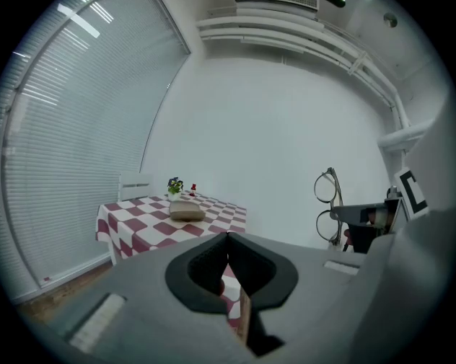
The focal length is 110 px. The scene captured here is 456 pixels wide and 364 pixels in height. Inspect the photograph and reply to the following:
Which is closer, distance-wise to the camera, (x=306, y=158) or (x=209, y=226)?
(x=209, y=226)

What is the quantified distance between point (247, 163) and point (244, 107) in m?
0.602

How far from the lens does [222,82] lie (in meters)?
1.022

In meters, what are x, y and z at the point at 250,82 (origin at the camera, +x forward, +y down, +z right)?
(0.975, -1.158, 0.264)

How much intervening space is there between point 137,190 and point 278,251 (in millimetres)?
1173

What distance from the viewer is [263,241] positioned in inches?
3.29

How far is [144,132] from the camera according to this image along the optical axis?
0.800 metres

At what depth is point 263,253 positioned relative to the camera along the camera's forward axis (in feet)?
0.216

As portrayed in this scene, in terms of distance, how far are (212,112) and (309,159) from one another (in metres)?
1.108

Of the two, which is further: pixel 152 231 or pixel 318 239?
pixel 318 239

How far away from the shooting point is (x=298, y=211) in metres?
0.928

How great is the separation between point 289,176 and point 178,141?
1195 mm

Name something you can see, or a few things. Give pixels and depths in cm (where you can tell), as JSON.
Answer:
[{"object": "glasses", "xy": [325, 188]}, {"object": "case", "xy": [185, 209], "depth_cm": 47.6}]

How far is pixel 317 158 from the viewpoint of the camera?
893 millimetres

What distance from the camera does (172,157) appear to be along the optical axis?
3.624 feet

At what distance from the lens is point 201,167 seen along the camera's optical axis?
1.060 m

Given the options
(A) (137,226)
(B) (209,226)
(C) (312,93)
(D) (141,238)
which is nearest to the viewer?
(D) (141,238)

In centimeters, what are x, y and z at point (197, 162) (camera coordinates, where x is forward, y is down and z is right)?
(106.5, -19.7, -30.9)
